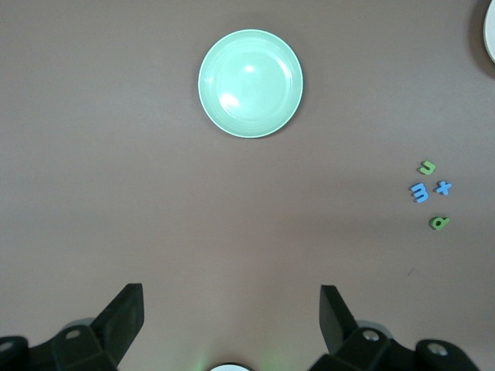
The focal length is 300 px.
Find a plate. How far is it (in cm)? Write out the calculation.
Pixel: (250, 83)
Endpoints: (250, 29), (250, 137)
Size in pixels = 137 - 29 = 108 px
Actual size: about 19.9 cm
Depth = focal length * actual size / size in pixels = 300 * 19.9 / 108 = 55.3 cm
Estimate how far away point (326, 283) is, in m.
0.657
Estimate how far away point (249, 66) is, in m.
0.583
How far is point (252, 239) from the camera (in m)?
0.649
